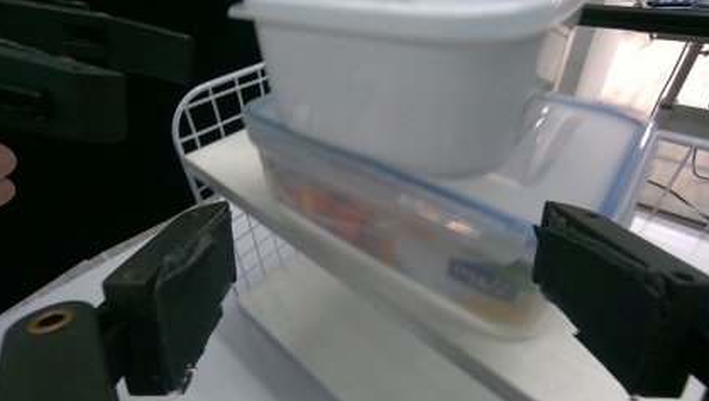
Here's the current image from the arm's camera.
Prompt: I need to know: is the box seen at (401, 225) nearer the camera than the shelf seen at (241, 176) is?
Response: yes

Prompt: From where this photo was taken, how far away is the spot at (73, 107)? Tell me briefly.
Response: Approximately 10.6 centimeters.

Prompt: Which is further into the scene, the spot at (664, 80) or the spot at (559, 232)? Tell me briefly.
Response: the spot at (664, 80)

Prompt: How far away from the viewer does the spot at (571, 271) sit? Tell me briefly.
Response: Close to 8.1 centimeters.

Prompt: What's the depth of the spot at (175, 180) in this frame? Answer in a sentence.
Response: It's about 111.0 centimeters away.

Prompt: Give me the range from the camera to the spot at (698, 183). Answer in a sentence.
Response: It's about 157.2 centimeters away.

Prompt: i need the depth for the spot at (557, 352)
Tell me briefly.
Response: Roughly 15.9 centimeters from the viewpoint.

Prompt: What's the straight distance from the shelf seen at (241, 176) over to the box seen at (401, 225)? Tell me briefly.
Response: Approximately 16.2 centimeters.

